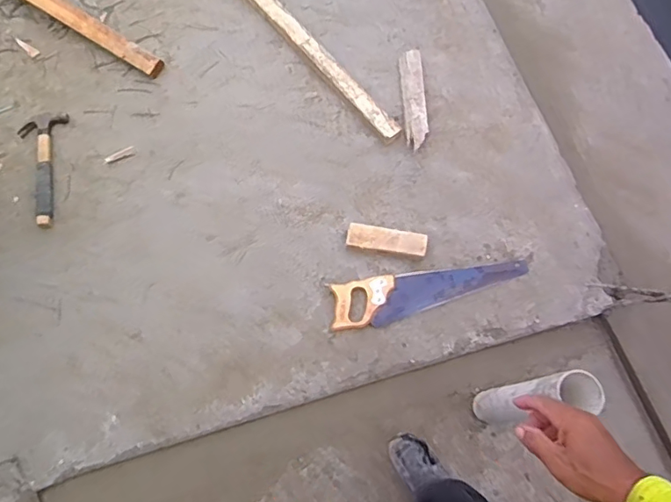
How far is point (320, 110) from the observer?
1535 mm

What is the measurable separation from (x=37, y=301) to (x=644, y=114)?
1.823 metres

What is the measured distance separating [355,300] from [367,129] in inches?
20.12

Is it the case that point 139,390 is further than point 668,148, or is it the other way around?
point 668,148

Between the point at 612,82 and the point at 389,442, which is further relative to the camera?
the point at 612,82

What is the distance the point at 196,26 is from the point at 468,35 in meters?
0.858

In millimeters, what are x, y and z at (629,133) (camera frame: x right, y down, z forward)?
(878, -350, 1548)

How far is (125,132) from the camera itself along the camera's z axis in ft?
4.971

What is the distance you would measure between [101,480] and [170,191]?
2.458 feet

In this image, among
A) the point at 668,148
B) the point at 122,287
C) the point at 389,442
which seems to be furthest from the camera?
the point at 668,148

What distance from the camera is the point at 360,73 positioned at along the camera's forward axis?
5.192ft

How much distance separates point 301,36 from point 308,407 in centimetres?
108.4

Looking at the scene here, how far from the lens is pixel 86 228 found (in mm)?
1419

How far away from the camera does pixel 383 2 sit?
1.651 metres

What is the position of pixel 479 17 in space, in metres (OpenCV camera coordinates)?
(0.460, -0.743, 1.650)

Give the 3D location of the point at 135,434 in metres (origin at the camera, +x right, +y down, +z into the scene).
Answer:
(-0.485, 0.447, 1.258)

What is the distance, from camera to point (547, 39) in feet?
5.435

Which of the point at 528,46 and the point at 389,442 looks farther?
the point at 528,46

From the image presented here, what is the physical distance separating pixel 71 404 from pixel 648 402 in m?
1.440

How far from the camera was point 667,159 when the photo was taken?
1.477 meters

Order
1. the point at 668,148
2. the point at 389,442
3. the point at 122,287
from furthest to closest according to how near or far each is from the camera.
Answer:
the point at 668,148 → the point at 122,287 → the point at 389,442

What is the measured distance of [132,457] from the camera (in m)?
1.242

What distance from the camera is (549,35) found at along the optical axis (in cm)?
166.5
